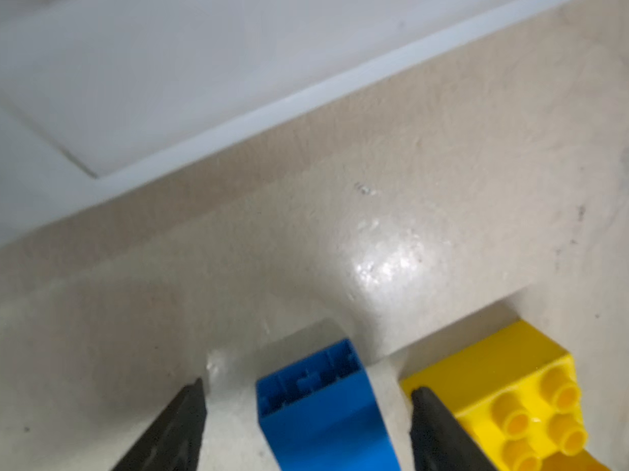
Q1. Which is the closer one to the gripper tips, the blue lego located at x=320, y=421 or the yellow lego located at x=506, y=387?
(a) the yellow lego
(b) the blue lego
A1. b

